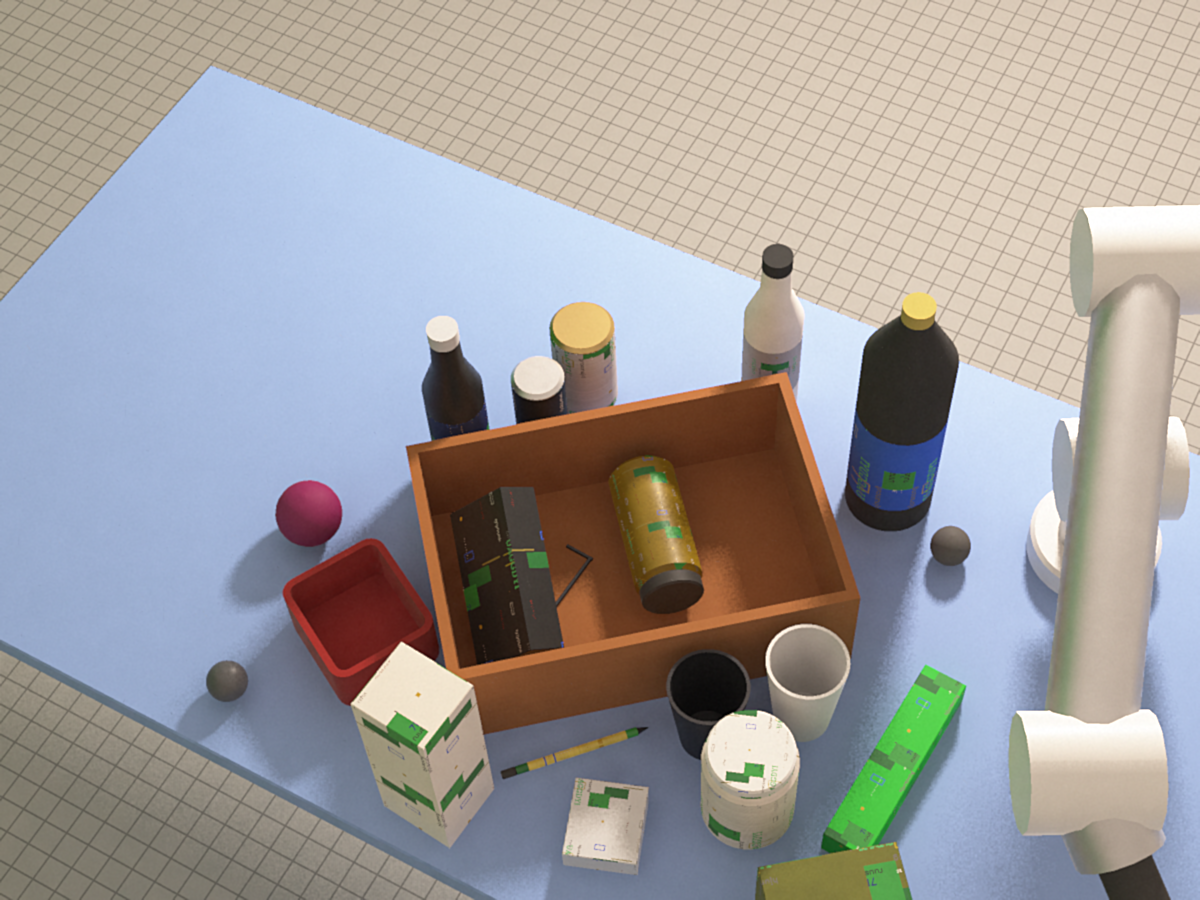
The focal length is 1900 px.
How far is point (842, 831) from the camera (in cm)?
169.6
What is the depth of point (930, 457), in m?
1.81
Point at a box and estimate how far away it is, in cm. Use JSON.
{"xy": [424, 743], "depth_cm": 156.3}
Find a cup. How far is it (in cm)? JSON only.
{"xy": [806, 673], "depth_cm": 178.2}
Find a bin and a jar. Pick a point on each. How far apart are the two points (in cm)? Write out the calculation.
Bin: at (358, 615), depth: about 187.2 cm
Jar: at (656, 534), depth: about 183.3 cm
Offset across the image: about 30.3 cm
Depth offset = 187.2 - 183.3 = 3.9 cm
Straight-line distance = sqrt(offset across the image^2 + depth offset^2) = sqrt(30.3^2 + 3.9^2) = 30.5 cm
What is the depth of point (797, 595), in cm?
186.6
